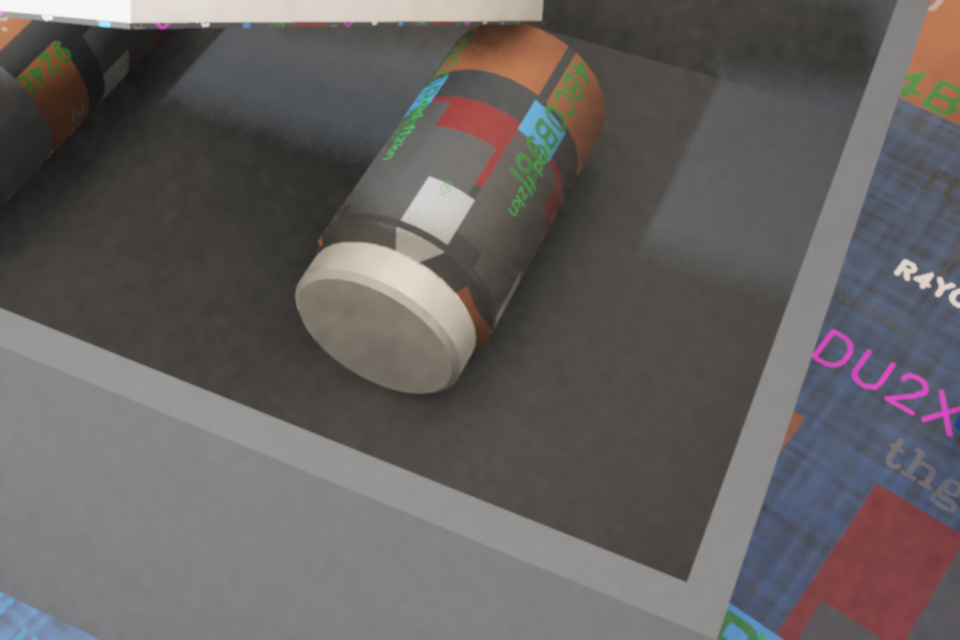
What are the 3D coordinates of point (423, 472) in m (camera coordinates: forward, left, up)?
(0.348, 0.018, -0.047)

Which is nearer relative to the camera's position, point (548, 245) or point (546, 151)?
point (546, 151)

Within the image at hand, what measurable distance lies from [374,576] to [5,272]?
0.271 metres

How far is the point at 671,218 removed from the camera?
40.9 centimetres

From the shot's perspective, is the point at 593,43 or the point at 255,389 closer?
the point at 255,389

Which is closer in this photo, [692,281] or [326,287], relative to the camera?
[326,287]

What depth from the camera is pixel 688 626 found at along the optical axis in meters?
0.146

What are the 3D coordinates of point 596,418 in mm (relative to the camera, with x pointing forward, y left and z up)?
(359, -37, -31)

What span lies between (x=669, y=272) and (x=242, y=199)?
15.9 cm

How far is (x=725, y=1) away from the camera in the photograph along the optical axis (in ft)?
1.390

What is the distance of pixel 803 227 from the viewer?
1.329ft

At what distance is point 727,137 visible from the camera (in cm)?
43.3

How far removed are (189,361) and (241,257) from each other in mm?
46

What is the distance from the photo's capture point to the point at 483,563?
0.519ft

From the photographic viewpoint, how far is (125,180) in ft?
1.391

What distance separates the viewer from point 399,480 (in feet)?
0.522

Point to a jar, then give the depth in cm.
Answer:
[453,209], 33.4 cm

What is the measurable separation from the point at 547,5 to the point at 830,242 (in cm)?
30.3
